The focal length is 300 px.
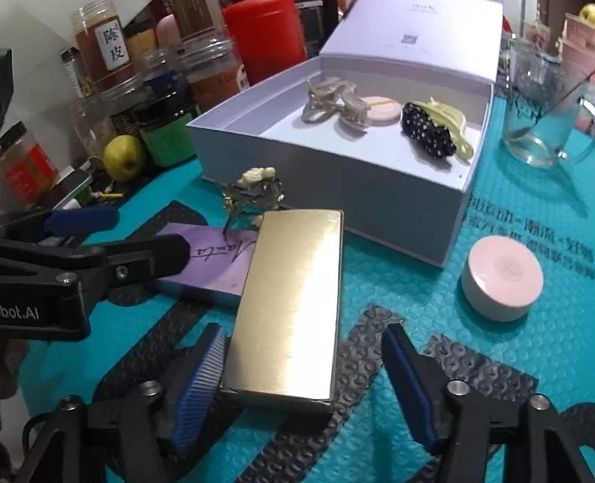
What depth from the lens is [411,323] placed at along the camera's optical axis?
147mm

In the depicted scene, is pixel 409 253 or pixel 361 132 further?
pixel 361 132

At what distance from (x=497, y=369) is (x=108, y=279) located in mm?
181

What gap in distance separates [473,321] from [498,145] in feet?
0.711

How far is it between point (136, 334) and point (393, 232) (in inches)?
6.87

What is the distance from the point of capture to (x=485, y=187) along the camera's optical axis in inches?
8.21

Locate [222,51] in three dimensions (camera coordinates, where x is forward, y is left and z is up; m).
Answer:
(0.276, 0.084, 0.211)

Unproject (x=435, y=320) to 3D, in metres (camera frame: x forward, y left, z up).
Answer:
(0.145, -0.075, -0.043)

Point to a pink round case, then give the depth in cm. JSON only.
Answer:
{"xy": [501, 279], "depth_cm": 13.0}

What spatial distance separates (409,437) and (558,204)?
22.9 cm

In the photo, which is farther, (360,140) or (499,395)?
(360,140)

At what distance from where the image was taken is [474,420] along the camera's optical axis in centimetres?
5.4

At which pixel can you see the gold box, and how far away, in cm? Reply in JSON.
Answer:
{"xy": [290, 300], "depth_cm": 12.6}

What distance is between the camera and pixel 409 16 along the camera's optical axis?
11.60 inches

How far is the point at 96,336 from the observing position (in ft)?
0.547

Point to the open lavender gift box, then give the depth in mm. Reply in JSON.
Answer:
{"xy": [335, 188], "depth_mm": 179}

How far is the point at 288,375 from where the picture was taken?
4.09 inches

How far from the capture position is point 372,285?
168mm

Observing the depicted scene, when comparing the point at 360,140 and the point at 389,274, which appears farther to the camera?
the point at 360,140

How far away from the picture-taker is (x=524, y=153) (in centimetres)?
22.2
